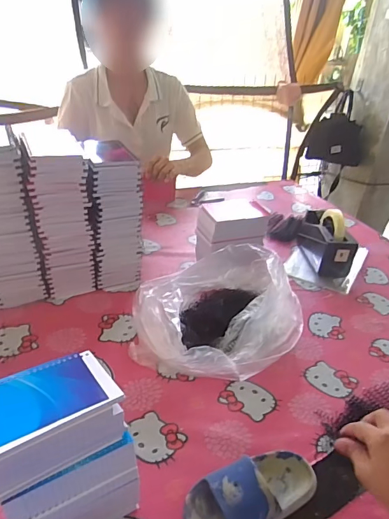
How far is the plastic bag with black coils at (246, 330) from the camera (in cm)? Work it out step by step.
Edges: (132, 312), (302, 312)
True span ~ 30.2 cm
Span in the image = 302 - 132 = 170 px
Focal length ~ 410 px
Distance = focal length * true span / span in the image = 410 * 30.2 / 170 = 72.8 cm
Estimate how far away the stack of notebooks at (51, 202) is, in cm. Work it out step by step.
Edges: (46, 124), (79, 295)
True span ~ 32.7 cm
Span in the image = sqrt((79 - 46)**2 + (295 - 124)**2) = 174 px
Distance = focal length * true span / span in the image = 410 * 32.7 / 174 = 77.1 cm
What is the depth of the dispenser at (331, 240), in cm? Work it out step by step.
Edges: (328, 209), (328, 280)
True span ~ 17.4 cm
Span in the image = 280 - 209 = 71 px
Distance = focal length * true span / span in the image = 410 * 17.4 / 71 = 100.5 cm
